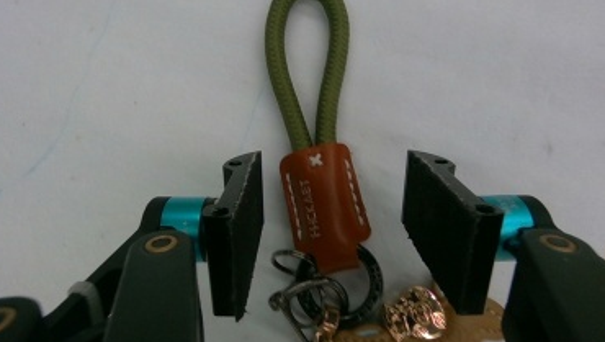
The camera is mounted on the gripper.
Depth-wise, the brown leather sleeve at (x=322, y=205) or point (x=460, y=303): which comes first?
Point (x=460, y=303) is the nearer one.
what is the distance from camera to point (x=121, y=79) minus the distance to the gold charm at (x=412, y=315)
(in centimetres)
2.6 cm farther.
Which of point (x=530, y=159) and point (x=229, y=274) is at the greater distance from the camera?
Point (x=530, y=159).
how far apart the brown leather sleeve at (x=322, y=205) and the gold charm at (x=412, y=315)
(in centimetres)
~4.4 cm
